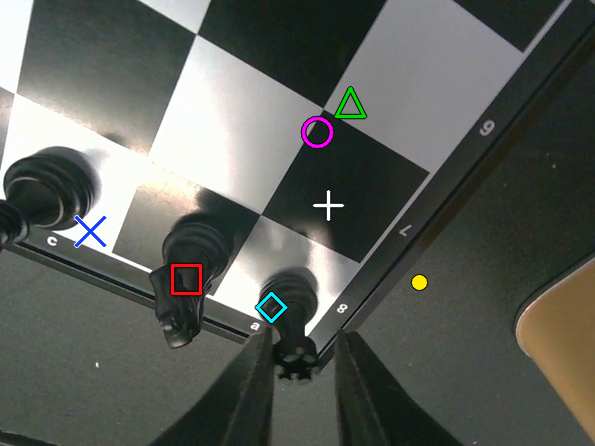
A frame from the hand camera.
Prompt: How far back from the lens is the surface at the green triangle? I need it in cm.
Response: Depth: 8.3 centimetres.

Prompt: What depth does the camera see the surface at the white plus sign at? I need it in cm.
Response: It's 9.5 centimetres away.

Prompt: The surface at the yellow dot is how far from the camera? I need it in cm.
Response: Around 12.6 centimetres.

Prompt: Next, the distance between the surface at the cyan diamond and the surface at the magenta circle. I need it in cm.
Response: About 4.9 centimetres, straight-line.

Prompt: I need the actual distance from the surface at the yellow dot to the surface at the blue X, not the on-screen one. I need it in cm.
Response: My estimate is 10.5 centimetres.

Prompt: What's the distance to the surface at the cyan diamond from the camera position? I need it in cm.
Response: Approximately 10.2 centimetres.

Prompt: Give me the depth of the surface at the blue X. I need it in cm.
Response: 9.9 centimetres or so.

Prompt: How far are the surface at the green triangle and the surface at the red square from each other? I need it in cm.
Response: Somewhere around 5.5 centimetres.

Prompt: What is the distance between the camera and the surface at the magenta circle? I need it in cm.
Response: Somewhere near 8.6 centimetres.

